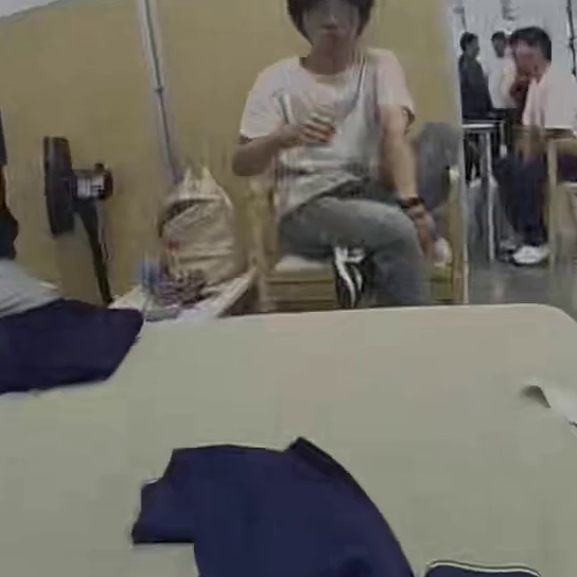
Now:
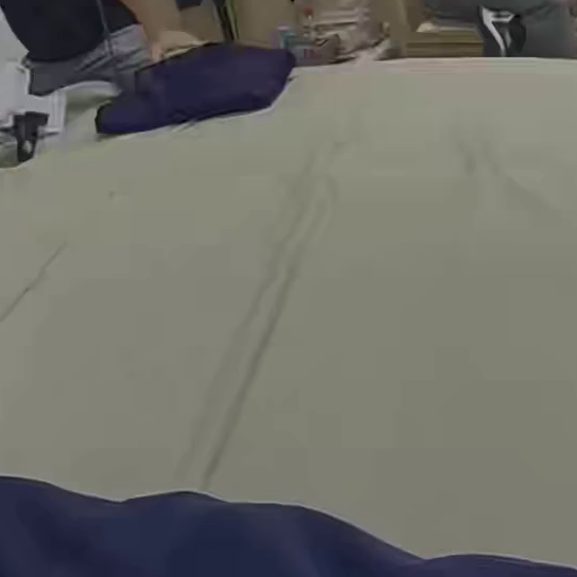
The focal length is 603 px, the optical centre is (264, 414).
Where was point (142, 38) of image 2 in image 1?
[5, 277]
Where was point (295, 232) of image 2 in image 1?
[99, 563]
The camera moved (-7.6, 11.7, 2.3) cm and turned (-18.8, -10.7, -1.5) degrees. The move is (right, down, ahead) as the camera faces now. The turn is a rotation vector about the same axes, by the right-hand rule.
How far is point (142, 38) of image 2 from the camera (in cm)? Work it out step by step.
In image 1: (5, 277)
Lens distortion: too large to triangulate
Estimated depth: about 124.2 cm
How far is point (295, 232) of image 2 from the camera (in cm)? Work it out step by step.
In image 1: (99, 563)
Lens distortion: too large to triangulate
Estimated depth: about 52.4 cm
